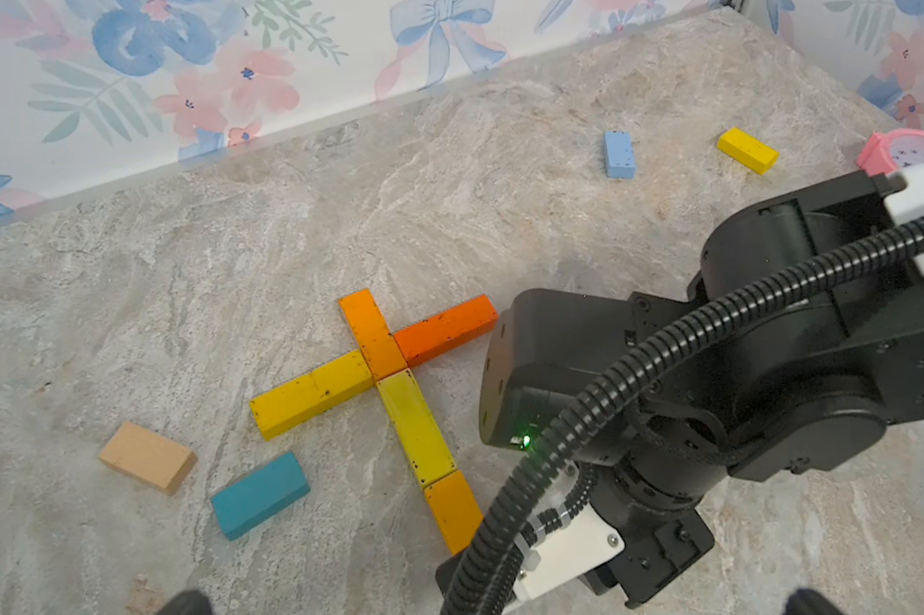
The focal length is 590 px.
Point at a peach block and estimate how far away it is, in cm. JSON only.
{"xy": [149, 458], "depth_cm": 41.6}
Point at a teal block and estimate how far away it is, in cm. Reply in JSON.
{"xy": [260, 493], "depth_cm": 40.6}
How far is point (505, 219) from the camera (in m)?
0.597
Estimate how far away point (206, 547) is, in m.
0.396
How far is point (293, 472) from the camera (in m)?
0.416
